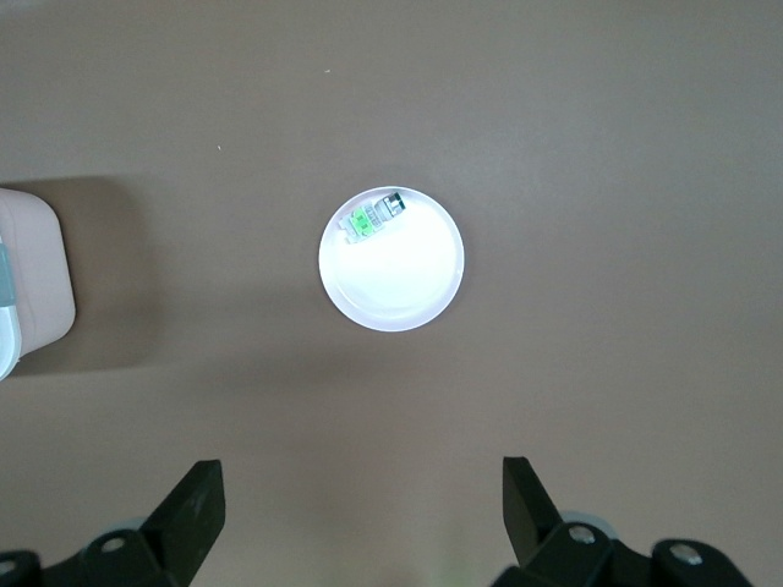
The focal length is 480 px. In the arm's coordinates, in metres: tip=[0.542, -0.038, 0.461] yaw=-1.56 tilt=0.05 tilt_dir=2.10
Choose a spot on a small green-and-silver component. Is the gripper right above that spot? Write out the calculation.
Small green-and-silver component: pixel (365, 220)
Where the gripper would land: (396, 292)
Offset right in the picture: about -0.036 m
Offset up in the picture: about 0.093 m
Picture right, in the arm's axes = (cos(yaw), sin(yaw)) = (cos(-1.56), sin(-1.56)) = (0.011, -1.000)
Picture up, in the arm's axes = (-sin(yaw), cos(yaw)) = (1.000, 0.011)
Move = offset right * picture right + offset up * picture up = -0.036 * (0.011, -1.000) + 0.093 * (1.000, 0.011) = (0.093, 0.037) m
Goal = tip + move = (0.542, -0.038) + (0.093, 0.037) = (0.635, -0.001) m
Length of the move = sqrt(0.093^2 + 0.037^2) = 0.100 m
Lined up (within 0.02 m)? 0.100 >= 0.02, so no
